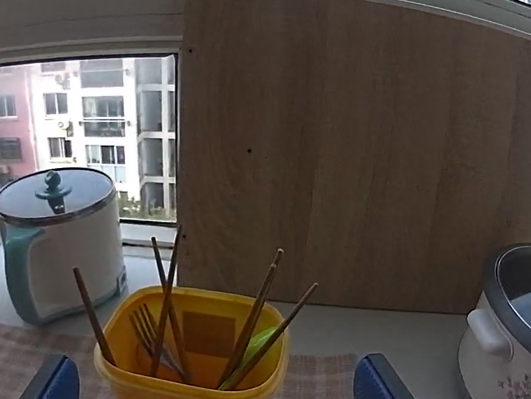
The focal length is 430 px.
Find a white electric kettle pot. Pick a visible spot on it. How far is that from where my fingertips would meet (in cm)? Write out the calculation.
Where the fingertips would meet: pixel (220, 363), depth ≈ 12.9 cm
White electric kettle pot: pixel (59, 243), depth ≈ 49.0 cm
Ahead = object depth - fingertip depth = 49.0 - 12.9 = 36.1 cm
Right of the fingertips ≈ -18.9 cm
Down from the fingertips ≈ -3.8 cm
Distance = √(ahead² + right² + down²) = √(36.1² + (-18.9)² + (-3.8)²) = 40.9 cm
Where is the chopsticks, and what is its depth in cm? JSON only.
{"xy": [249, 320], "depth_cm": 34.1}
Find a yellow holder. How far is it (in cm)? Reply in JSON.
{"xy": [195, 395], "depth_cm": 28.2}
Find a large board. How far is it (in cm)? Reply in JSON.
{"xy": [371, 157], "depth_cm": 50.6}
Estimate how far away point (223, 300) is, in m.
0.376
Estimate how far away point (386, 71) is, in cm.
46.4
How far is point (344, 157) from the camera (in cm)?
51.1
